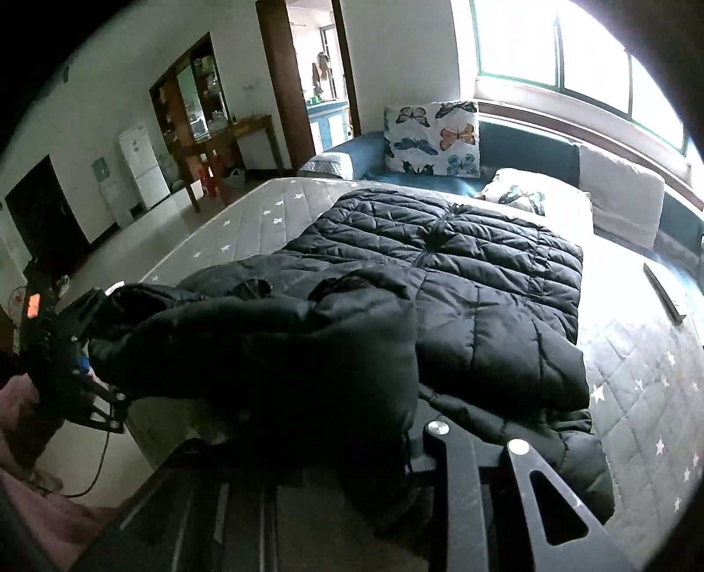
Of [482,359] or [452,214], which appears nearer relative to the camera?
[482,359]

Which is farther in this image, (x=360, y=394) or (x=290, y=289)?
(x=290, y=289)

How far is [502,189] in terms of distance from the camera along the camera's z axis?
1.040 meters

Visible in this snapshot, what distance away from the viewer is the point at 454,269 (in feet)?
0.981

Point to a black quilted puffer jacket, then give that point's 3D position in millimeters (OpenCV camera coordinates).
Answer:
(462, 273), at (128, -36, 294)

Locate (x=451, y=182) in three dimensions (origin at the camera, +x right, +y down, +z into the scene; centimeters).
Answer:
(57.5, -70.3, 137.8)

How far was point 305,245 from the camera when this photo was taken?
357mm

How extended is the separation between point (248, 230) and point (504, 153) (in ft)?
5.031

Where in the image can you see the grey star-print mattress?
[638,396]

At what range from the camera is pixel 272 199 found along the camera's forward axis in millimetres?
590

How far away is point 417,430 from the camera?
0.079 meters

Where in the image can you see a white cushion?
(620, 198)

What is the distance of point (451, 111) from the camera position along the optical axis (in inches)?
48.75

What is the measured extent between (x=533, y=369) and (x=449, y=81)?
6.310ft

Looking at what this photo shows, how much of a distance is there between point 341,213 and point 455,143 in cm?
139.5

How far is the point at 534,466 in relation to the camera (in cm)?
5.2

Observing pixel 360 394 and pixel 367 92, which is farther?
pixel 367 92

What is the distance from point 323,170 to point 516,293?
124.5 cm

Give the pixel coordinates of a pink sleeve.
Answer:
(55, 524)

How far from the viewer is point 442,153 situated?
1396mm

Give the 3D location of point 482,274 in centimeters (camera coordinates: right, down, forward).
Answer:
(15.2, -3.4, 28.6)

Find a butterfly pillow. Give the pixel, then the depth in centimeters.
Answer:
(433, 136), 137.2 centimeters
